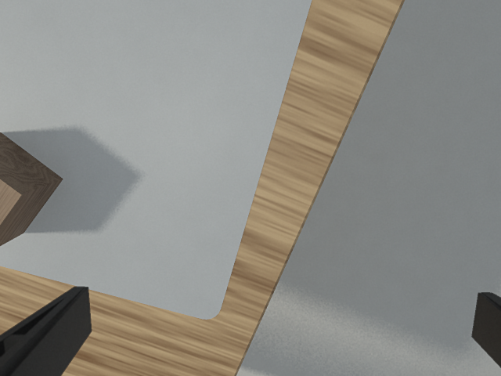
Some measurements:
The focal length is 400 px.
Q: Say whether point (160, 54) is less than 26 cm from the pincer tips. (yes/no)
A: yes
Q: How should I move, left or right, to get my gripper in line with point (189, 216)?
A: left
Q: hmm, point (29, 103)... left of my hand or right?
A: left
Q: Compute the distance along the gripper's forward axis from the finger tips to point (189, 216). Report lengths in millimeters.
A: roughly 152 mm
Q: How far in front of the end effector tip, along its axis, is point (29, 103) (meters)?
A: roughly 0.153 m
